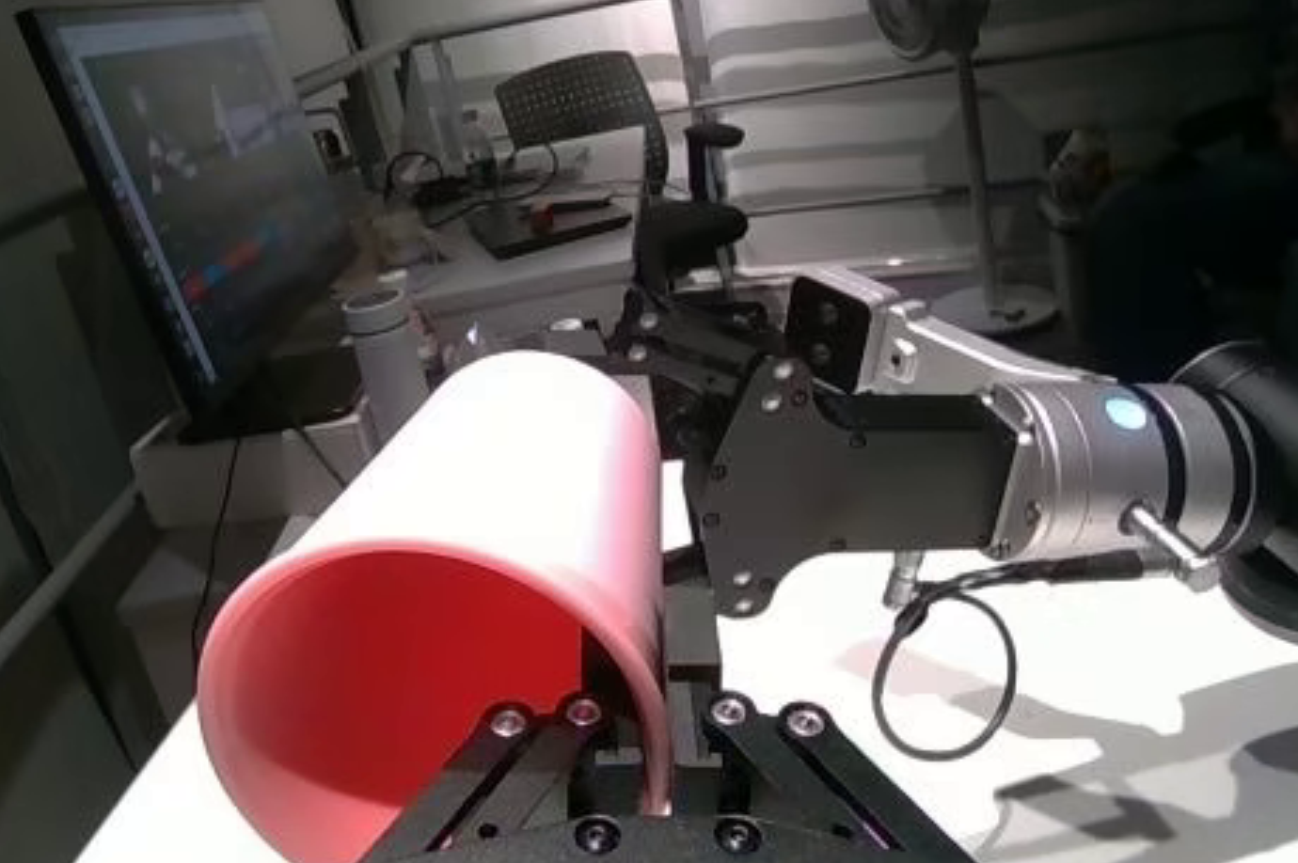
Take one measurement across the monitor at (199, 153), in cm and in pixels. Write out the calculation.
Physical size ≈ 35.4 cm
Edges: (136, 8), (279, 337)
Size in pixels = √((279 - 136)² + (337 - 8)²) = 359 px
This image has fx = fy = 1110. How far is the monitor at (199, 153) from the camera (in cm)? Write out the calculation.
Distance = focal length · physical size / size in pixels = 1110 · 35.4 / 359 = 109.5 cm
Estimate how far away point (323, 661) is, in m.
0.18
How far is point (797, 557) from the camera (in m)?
0.34
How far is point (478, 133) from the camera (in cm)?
230.7
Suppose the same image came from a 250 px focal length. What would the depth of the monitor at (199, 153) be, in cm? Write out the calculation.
Distance = focal length · physical size / size in pixels = 250 · 35.4 / 359 = 24.7 cm
